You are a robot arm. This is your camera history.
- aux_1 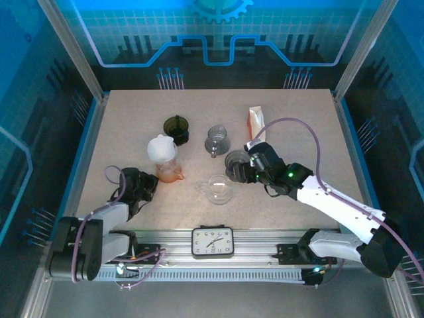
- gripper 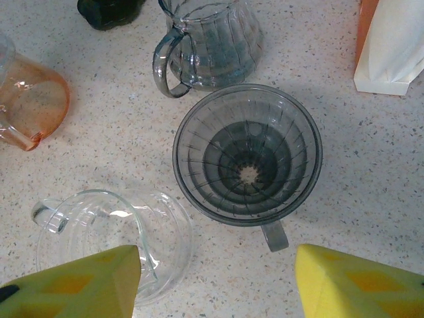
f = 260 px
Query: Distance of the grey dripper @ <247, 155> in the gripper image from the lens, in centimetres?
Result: 25.1 centimetres
